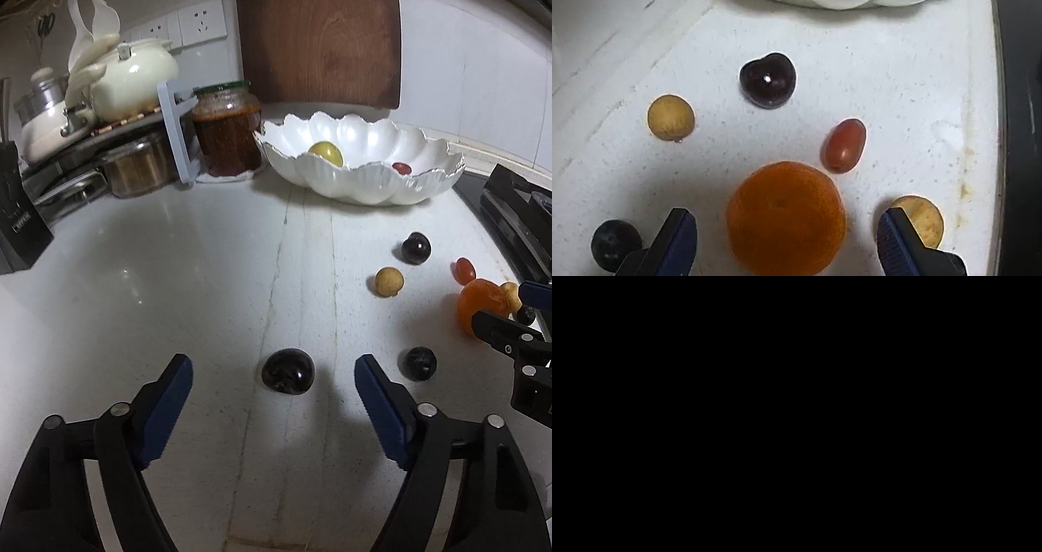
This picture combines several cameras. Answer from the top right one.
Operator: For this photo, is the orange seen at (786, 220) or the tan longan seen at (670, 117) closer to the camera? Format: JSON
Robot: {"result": "orange"}
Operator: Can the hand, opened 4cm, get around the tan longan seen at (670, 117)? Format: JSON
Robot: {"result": true}
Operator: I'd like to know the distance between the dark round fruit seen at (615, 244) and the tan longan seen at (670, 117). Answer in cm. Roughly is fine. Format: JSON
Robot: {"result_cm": 7}
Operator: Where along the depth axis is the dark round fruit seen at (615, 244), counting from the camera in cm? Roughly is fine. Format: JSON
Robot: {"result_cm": 13}
